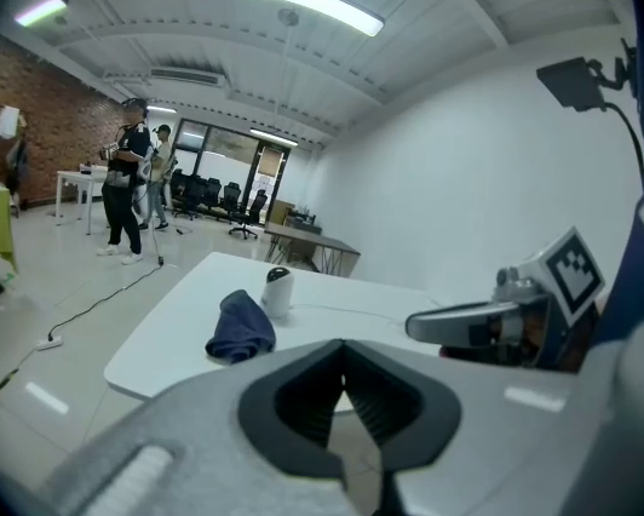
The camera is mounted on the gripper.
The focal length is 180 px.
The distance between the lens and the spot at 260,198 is 3.9 metres.
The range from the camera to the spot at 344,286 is 0.8 metres.
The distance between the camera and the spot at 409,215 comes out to 1.3 metres.
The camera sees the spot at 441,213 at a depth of 1.1 metres.
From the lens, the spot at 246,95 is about 2.8 metres away.
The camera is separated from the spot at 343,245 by 2.1 metres.
